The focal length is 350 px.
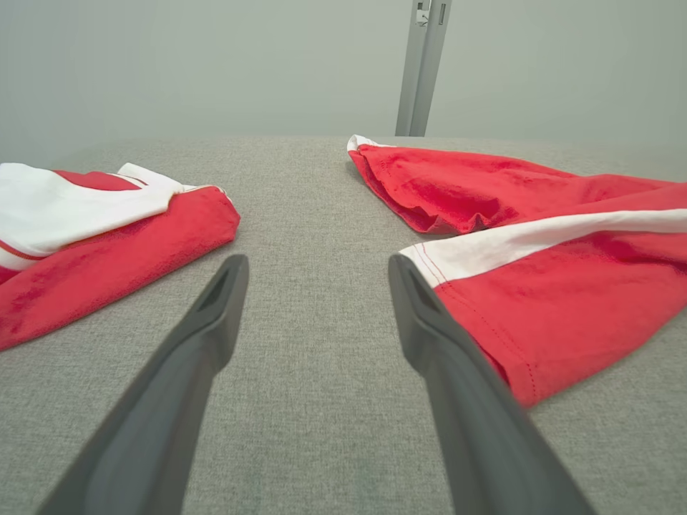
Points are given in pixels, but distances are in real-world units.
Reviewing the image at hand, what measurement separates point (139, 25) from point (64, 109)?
0.26 m

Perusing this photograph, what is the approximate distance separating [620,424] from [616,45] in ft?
2.69

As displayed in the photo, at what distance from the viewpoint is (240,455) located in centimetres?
15.9

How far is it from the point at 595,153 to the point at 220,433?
0.50 meters

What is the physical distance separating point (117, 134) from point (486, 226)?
2.600 ft

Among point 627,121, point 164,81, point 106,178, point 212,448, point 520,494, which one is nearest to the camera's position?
point 520,494

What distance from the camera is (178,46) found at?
62.4 cm

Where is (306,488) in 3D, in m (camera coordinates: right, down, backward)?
(-0.016, 0.102, -0.153)

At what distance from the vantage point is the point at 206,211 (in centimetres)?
23.9

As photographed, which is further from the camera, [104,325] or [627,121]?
[627,121]

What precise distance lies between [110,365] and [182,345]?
15.0cm

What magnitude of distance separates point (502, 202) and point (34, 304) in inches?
12.28

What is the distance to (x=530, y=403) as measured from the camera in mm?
174

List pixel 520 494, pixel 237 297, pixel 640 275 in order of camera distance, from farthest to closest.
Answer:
pixel 640 275 → pixel 237 297 → pixel 520 494

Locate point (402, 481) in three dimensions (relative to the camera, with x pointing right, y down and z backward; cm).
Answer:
(2.6, 10.0, -15.9)

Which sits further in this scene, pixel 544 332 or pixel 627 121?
pixel 627 121

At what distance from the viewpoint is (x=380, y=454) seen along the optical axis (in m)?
0.17

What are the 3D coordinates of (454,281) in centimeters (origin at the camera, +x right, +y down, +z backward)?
(6.7, 1.4, -22.2)

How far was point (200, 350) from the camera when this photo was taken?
0.07 metres

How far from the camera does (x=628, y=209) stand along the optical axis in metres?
0.23

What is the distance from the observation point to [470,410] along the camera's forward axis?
0.218ft

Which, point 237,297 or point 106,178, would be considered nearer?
point 237,297

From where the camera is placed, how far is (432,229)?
0.869ft
